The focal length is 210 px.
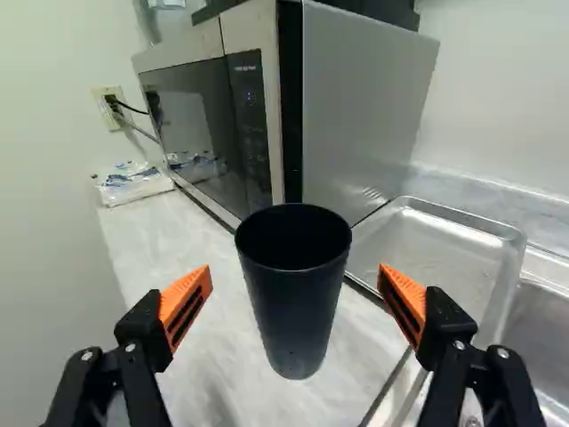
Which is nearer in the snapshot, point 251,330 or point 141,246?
point 251,330

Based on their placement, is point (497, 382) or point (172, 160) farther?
point (172, 160)

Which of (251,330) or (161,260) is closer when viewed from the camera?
(251,330)

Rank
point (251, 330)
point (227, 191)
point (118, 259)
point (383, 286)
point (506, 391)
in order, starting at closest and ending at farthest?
1. point (506, 391)
2. point (383, 286)
3. point (251, 330)
4. point (227, 191)
5. point (118, 259)

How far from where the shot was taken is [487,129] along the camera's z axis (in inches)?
16.18

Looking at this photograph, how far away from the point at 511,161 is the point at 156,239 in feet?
2.38

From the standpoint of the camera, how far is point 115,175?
2.036 ft

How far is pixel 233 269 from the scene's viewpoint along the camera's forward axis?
1.201ft

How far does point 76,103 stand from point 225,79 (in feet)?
1.89

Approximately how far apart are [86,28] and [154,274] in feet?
2.07

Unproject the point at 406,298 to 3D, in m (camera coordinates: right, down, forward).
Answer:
(0.071, 0.047, 0.134)

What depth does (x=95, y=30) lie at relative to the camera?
494 mm

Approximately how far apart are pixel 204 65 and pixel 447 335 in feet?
1.15

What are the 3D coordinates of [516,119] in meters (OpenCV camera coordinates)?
(0.408, -0.190, 0.375)

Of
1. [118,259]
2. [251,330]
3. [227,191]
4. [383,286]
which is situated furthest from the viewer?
[118,259]

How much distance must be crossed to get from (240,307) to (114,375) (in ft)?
0.68

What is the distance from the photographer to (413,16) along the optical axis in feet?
1.07

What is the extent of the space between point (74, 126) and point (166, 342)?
0.73 metres

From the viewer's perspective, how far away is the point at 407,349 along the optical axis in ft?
0.82

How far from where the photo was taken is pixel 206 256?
394 mm

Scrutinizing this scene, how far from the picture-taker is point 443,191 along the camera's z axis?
487 mm

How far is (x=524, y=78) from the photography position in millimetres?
348

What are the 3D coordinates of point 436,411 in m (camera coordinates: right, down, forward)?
(0.054, 0.072, 0.079)
